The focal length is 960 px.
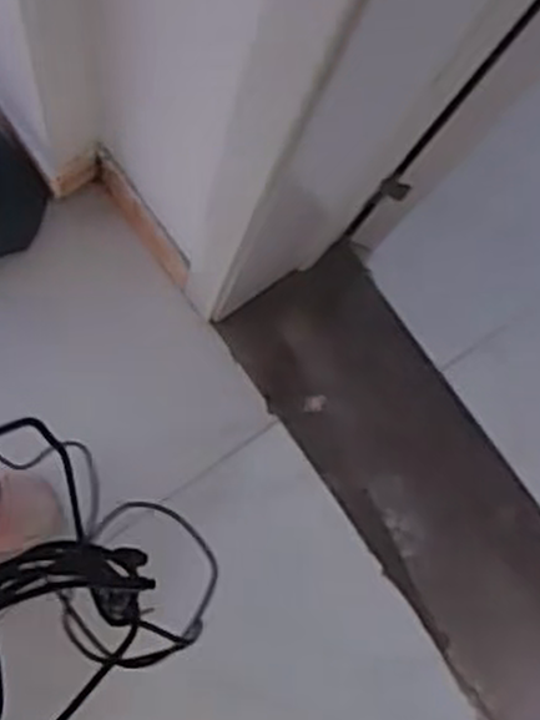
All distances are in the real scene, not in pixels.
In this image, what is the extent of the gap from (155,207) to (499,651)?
79.9 centimetres

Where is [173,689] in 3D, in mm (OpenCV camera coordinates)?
(-136, 454, 1358)

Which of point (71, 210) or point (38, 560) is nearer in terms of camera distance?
point (38, 560)

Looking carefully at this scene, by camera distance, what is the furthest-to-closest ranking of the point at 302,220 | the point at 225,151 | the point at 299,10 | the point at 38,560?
the point at 302,220
the point at 225,151
the point at 299,10
the point at 38,560

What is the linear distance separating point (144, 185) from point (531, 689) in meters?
0.896

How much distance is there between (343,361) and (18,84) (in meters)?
0.607

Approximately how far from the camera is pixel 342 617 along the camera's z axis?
1.384 m

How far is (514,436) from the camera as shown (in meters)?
1.495

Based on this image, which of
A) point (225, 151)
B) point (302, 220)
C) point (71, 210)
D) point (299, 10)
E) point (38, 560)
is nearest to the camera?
point (38, 560)

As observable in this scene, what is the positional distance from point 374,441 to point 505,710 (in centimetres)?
41.7

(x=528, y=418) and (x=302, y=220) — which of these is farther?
(x=528, y=418)

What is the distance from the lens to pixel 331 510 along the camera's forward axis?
1.401 meters

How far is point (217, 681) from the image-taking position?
136.2cm

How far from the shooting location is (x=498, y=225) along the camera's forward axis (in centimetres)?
150.8

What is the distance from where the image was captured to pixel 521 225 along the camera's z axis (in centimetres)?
150.9

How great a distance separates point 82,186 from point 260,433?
17.42 inches

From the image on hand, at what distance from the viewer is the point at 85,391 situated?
1.409 meters

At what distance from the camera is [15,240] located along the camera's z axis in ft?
4.367

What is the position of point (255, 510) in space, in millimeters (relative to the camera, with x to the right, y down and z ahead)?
(-25, 214, 1400)

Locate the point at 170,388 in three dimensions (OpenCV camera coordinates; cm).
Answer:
(-14.8, 4.1, 141.0)

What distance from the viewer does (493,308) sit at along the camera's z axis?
1.514m

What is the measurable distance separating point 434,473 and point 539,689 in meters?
0.335
